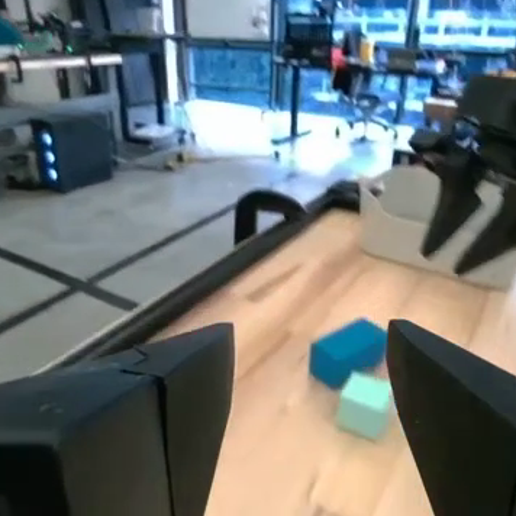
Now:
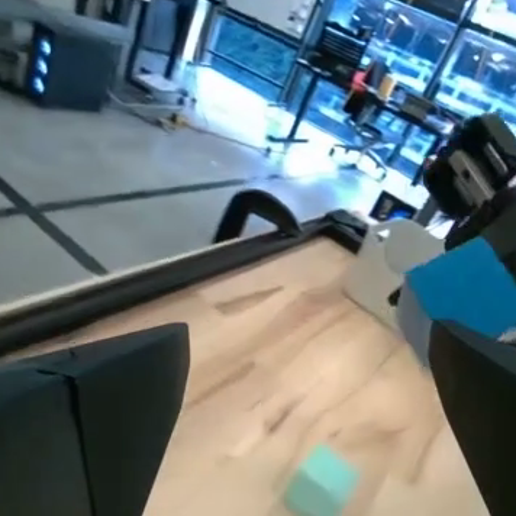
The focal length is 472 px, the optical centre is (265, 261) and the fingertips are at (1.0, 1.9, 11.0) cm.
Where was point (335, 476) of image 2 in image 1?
[378, 395]
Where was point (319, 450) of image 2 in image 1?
[361, 380]
